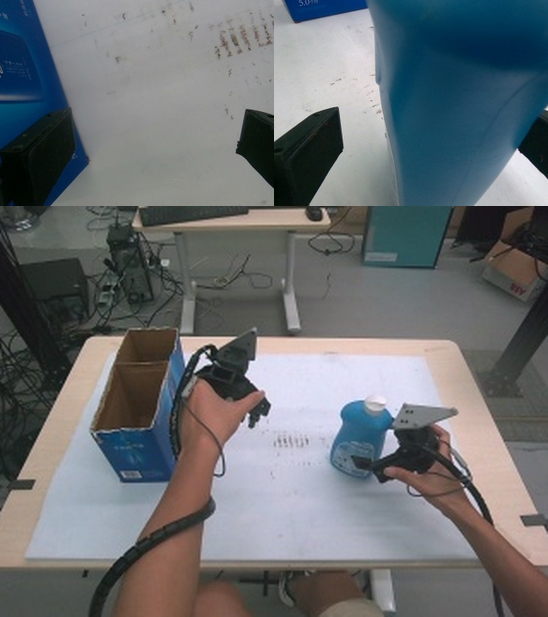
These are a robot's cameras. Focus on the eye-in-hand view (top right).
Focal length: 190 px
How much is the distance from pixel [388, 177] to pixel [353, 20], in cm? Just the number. 30.9
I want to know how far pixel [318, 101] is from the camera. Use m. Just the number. 0.218
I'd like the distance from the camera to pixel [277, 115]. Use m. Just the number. 0.202
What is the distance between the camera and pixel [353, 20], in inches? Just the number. 14.0
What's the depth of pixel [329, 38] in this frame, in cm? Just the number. 30.8
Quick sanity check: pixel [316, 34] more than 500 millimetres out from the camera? no
